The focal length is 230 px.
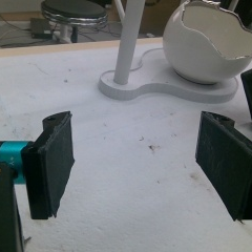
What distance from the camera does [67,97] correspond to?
285 millimetres

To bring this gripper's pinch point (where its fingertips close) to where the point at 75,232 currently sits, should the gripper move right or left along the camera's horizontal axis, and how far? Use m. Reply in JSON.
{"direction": "left", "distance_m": 0.041}

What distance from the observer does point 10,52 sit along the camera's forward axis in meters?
0.350

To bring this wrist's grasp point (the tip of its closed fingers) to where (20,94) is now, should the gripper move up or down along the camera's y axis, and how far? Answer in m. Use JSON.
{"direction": "up", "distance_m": 0.045}

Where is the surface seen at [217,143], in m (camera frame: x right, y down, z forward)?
(0.036, 0.007, 0.092)

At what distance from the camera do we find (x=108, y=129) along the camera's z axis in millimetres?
253

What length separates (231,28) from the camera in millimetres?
374

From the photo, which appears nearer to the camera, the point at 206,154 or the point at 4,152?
the point at 4,152

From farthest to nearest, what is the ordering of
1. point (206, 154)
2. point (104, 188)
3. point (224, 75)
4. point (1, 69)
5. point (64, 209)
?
point (224, 75), point (1, 69), point (104, 188), point (64, 209), point (206, 154)

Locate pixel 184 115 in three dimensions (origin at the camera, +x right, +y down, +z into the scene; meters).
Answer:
(0.077, -0.015, 0.305)

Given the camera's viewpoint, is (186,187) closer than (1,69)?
Yes

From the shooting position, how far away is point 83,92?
299mm

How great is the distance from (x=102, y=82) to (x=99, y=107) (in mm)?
42

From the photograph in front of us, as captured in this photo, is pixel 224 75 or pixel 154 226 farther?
pixel 224 75

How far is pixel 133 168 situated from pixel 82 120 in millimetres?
83

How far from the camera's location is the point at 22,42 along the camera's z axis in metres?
1.871

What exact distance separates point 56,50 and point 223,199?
14.92 inches

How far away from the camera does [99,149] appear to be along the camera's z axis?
0.226 meters

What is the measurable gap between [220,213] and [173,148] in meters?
0.078

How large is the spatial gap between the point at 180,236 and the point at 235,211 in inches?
4.30

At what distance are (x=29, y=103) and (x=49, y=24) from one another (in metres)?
2.194

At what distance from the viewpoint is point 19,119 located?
0.777ft

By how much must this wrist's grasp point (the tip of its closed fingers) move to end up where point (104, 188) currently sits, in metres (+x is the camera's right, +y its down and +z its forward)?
(-0.023, 0.045, 0.079)

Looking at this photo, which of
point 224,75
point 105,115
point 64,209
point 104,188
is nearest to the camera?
point 64,209

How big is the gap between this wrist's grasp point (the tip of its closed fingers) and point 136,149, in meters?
0.125

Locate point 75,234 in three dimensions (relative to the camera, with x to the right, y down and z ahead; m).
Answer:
(-0.036, 0.076, 0.158)

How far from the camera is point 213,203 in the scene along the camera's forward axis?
8.07 inches
